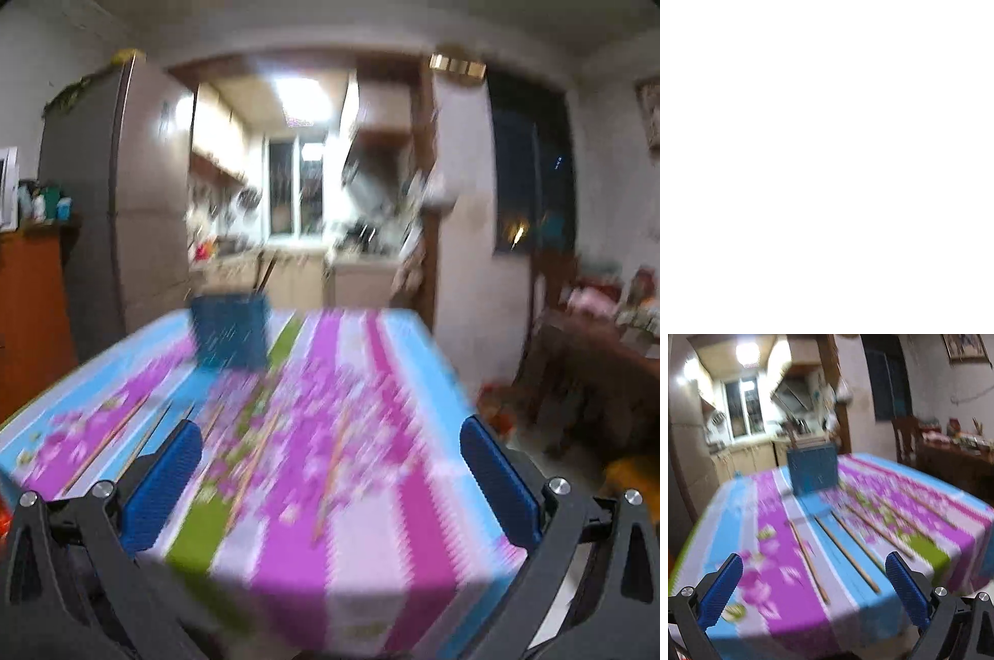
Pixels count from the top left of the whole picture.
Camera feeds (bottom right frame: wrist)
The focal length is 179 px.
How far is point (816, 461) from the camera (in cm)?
48.9
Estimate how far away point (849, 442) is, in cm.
171.8
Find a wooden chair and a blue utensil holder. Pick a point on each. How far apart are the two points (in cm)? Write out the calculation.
Wooden chair: at (904, 440), depth ≈ 191.7 cm
Blue utensil holder: at (813, 469), depth ≈ 49.7 cm
Offset across the image ≈ 130.6 cm
Depth offset = 191.7 - 49.7 = 142.0 cm
Straight-line distance = sqrt(offset across the image^2 + depth offset^2) = sqrt(130.6^2 + 142.0^2) = 192.9 cm
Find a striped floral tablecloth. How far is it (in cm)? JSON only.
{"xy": [785, 594], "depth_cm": 22.7}
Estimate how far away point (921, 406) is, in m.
1.907
